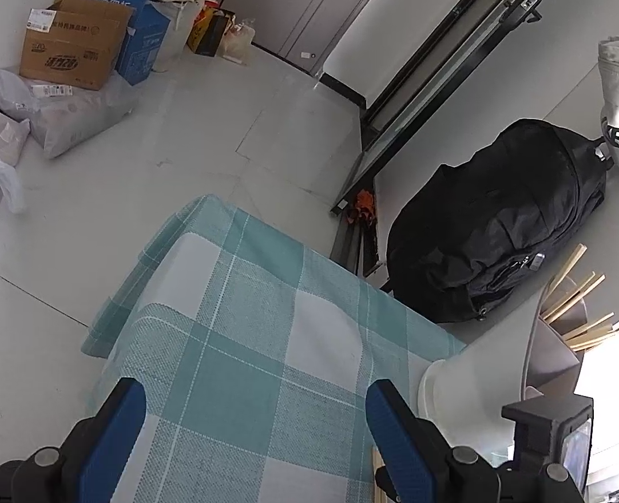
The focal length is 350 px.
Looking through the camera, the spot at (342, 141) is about 171.8cm away.
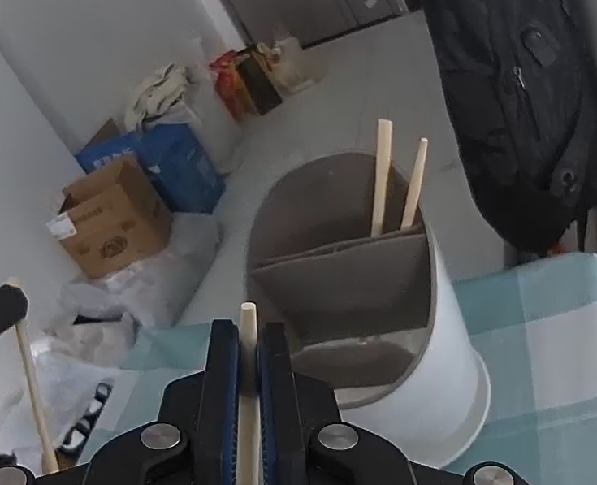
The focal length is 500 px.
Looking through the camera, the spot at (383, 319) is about 28.4cm away.
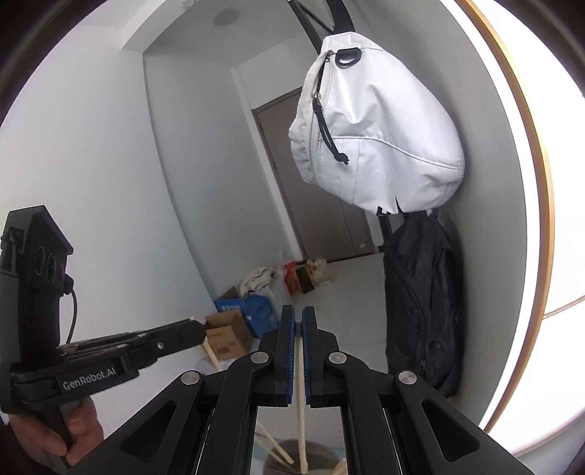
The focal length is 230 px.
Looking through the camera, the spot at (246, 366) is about 7.3cm away.
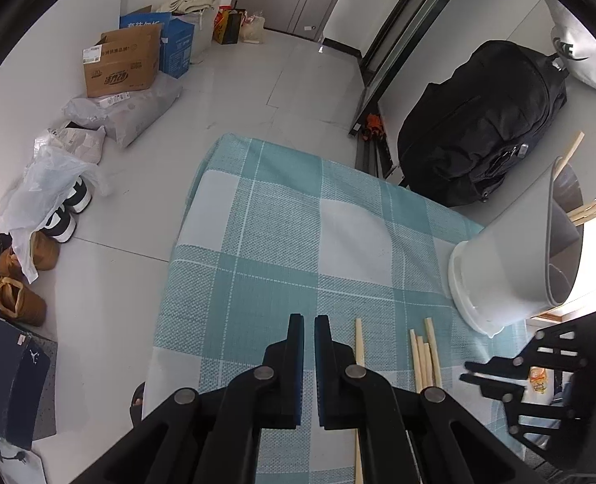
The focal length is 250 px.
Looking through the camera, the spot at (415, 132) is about 51.6cm away.
